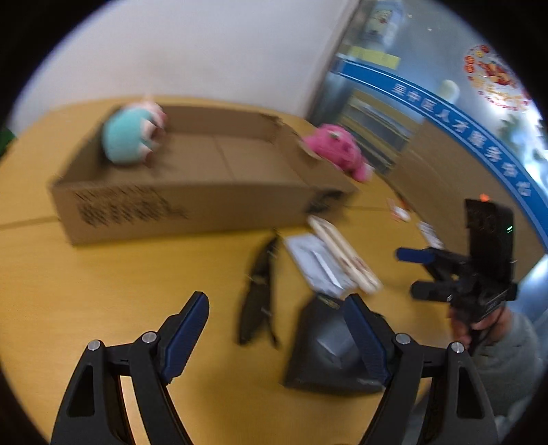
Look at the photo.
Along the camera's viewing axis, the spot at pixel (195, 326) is 86 mm out.
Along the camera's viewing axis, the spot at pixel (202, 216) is 227 mm out.
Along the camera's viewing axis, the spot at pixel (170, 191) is 182 mm out.
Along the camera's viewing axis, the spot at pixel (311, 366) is 155 mm out.
